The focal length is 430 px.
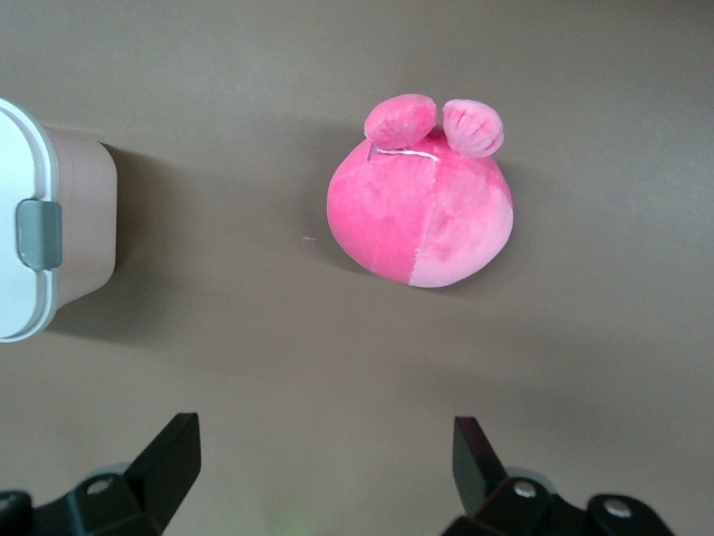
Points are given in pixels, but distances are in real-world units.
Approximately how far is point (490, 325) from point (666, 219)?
23.3cm

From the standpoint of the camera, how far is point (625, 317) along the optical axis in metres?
0.516

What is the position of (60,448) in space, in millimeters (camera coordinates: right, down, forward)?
(-439, 262, 628)

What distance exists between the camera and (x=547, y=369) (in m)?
0.536

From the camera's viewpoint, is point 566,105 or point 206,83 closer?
point 566,105

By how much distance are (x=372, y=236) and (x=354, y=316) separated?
0.164 meters

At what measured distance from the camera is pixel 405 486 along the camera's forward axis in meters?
0.586

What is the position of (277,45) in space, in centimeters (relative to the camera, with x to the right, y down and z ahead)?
(-9.5, -25.8, 49.3)

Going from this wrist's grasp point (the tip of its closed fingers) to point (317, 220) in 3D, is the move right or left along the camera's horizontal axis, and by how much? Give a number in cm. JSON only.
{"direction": "left", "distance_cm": 4.1}

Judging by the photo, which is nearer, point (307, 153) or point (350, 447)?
point (307, 153)

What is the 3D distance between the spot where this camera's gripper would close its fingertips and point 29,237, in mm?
378

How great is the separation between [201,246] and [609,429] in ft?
1.866

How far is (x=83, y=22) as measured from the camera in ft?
1.667

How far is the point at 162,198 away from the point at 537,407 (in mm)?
543

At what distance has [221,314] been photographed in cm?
56.3

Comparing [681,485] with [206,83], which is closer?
[206,83]

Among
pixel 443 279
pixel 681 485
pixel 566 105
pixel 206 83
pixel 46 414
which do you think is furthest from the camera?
pixel 46 414

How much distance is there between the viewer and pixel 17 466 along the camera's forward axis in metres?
0.641

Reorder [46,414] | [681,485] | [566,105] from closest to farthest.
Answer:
1. [566,105]
2. [681,485]
3. [46,414]

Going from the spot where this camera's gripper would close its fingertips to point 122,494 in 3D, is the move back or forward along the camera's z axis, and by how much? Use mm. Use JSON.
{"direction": "back", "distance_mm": 57}

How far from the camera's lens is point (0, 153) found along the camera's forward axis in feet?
1.259

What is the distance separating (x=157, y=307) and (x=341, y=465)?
32.7 cm

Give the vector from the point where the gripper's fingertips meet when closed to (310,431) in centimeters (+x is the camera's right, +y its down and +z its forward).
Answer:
(-5.6, 15.9, 42.0)

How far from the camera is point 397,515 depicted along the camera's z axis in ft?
1.954

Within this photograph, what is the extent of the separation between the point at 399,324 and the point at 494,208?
204 millimetres

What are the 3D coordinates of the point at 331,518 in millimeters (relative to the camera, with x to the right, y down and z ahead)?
(-39, 352, 607)

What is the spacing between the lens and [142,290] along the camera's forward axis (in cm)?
56.7
